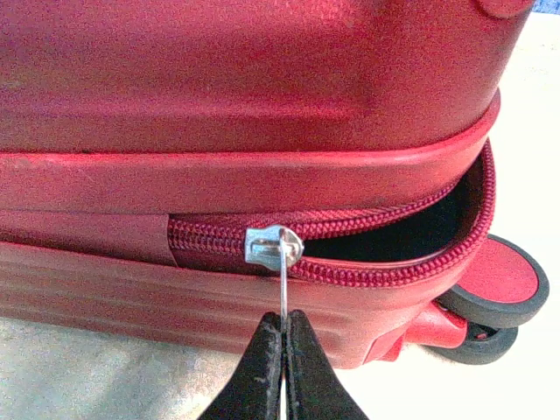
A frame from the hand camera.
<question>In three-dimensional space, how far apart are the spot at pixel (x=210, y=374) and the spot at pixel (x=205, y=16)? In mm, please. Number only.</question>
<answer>182</answer>
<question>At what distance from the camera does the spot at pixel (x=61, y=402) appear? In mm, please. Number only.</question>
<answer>185</answer>
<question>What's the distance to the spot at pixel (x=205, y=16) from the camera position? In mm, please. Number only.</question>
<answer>66</answer>
